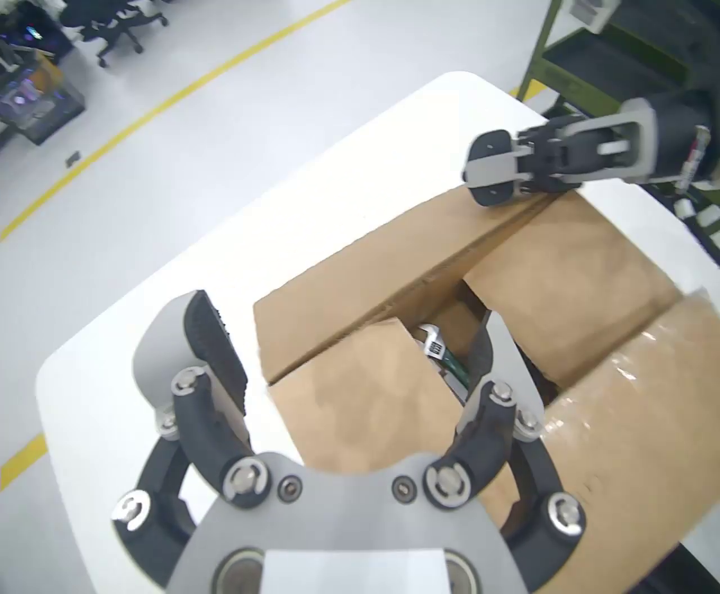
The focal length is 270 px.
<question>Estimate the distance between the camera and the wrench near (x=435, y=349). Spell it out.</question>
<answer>one foot</answer>
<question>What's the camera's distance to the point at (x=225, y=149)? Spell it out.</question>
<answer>five feet</answer>
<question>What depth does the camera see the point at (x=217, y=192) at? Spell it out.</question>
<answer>four feet</answer>
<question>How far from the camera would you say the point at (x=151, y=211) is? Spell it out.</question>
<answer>four feet</answer>
